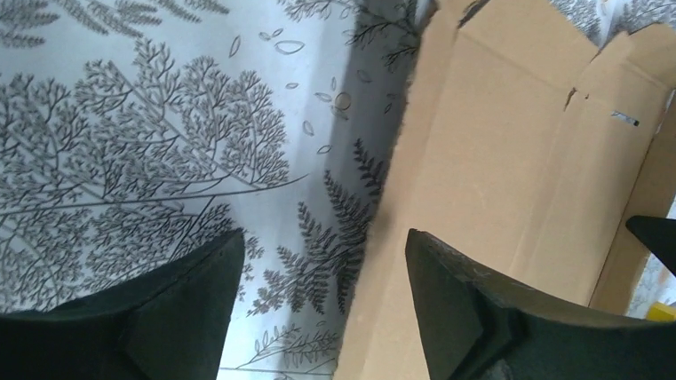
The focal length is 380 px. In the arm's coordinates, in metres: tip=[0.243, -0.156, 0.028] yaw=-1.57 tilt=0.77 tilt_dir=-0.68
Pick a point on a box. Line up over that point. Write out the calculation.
Box: pixel (535, 114)
Going straight down, the gripper lands at: (297, 223)
Error right in the image ≈ 0.152 m
Error up in the image ≈ 0.040 m
Image right, in the arm's axes = (cos(yaw), sin(yaw)) = (cos(-1.57), sin(-1.57)) = (0.001, -1.000)
Image up, in the arm's axes = (-sin(yaw), cos(yaw)) = (1.000, 0.001)
Move = error right × image right + error up × image up = 0.152 × (0.001, -1.000) + 0.040 × (1.000, 0.001) = (0.040, -0.152) m
New position = tip + move = (0.243, -0.156) + (0.040, -0.152) = (0.283, -0.308) m
Length of the move = √(0.040² + (-0.152)²) = 0.157 m
Already lined up (within 0.02 m)? 0.157 ≥ 0.02, so no
